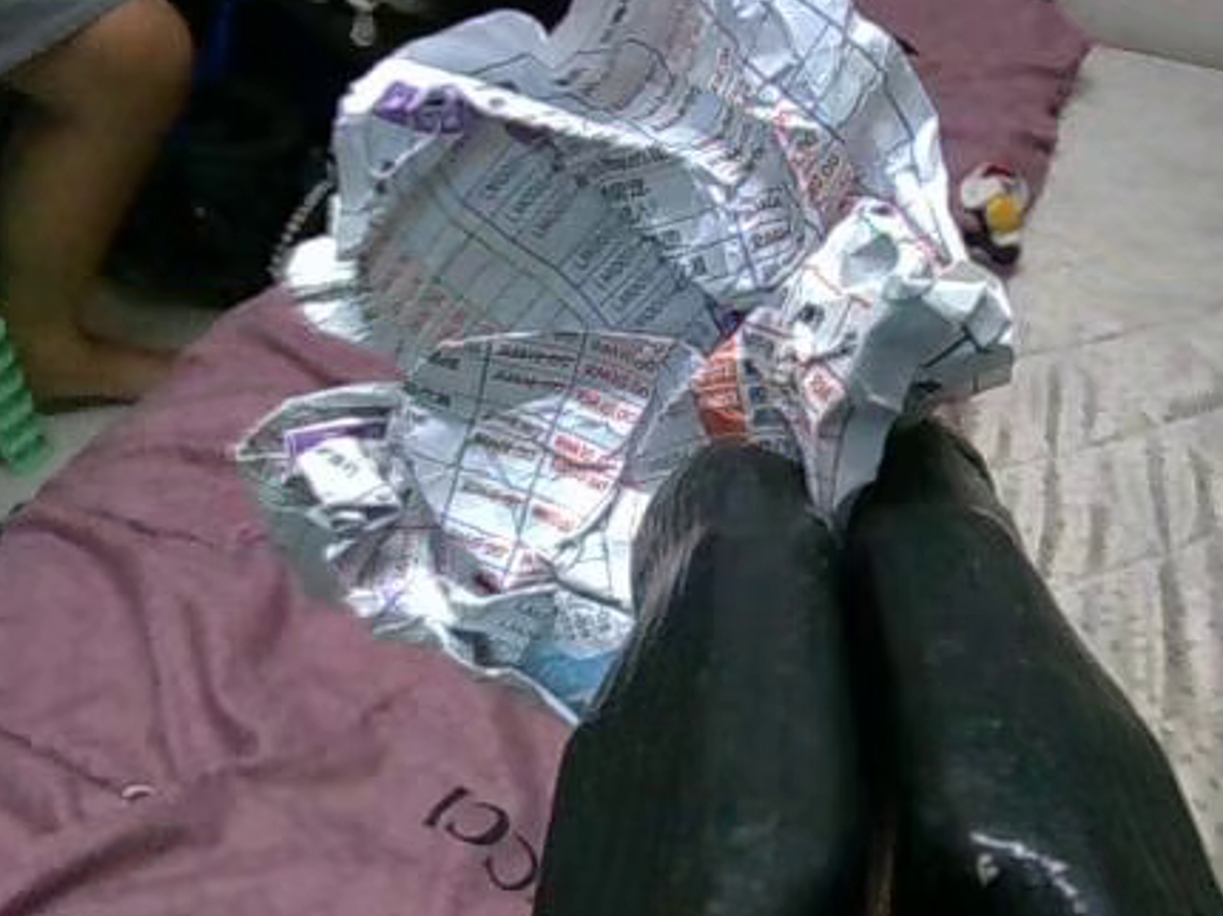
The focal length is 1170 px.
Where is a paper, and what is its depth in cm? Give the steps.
Pixel: (644, 229)
Edges: (295, 548), (898, 50)
Span in the image = √((898 − 295)² + (548 − 50)²) = 782 px
Actual span ≈ 7.7 cm
Depth = focal length × actual span / span in the image = 1170 × 7.7 / 782 = 11.5 cm
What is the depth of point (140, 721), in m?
0.467
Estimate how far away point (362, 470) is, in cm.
12.2
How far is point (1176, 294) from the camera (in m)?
0.871
